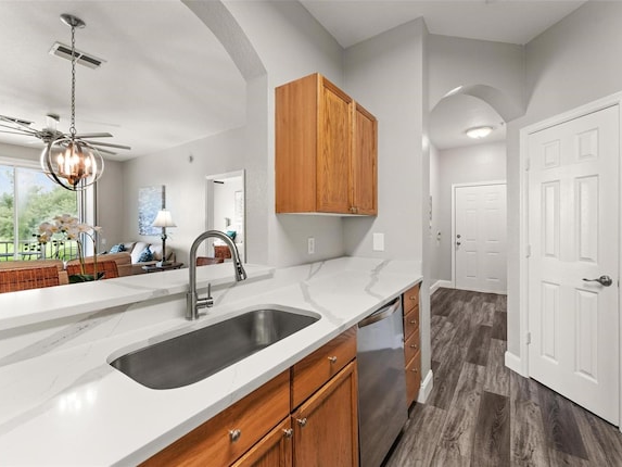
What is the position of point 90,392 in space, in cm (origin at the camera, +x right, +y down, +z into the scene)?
(-53, 38, 74)

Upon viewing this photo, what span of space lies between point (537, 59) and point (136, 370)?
3.29m

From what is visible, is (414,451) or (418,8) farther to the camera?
(418,8)

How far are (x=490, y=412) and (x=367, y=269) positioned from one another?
1240 millimetres

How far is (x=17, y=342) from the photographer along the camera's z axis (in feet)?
2.93

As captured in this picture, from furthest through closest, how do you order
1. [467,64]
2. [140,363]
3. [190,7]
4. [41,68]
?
[41,68], [467,64], [190,7], [140,363]

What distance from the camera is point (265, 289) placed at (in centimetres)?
170

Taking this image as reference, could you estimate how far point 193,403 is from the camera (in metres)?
0.69

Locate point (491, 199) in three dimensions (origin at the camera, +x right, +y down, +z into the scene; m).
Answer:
(3.14, -0.59, 5.21)

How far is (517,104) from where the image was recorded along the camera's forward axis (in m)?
2.47

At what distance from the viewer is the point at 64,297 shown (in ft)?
3.53

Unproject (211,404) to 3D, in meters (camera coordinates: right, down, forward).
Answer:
(-0.22, 0.38, 0.69)

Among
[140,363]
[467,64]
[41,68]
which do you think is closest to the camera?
[140,363]

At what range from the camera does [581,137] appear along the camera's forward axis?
80.0 inches

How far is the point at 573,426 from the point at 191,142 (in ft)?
19.4

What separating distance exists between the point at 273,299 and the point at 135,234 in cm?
619

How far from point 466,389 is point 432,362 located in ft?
1.50

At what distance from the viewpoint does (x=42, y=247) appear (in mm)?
5882

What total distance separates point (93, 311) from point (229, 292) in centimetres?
57

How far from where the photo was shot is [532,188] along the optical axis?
2.39 meters

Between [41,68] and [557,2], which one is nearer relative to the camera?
[557,2]

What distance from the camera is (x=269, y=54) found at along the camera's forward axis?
1.78 m

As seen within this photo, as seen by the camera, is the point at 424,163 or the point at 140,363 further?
the point at 424,163
